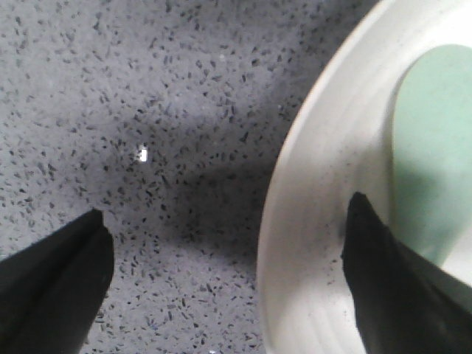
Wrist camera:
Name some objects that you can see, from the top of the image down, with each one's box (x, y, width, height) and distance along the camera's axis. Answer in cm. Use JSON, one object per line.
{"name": "white plate", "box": [257, 0, 215, 354], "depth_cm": 12.0}
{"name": "light green object", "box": [392, 45, 80, 221], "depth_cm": 12.0}

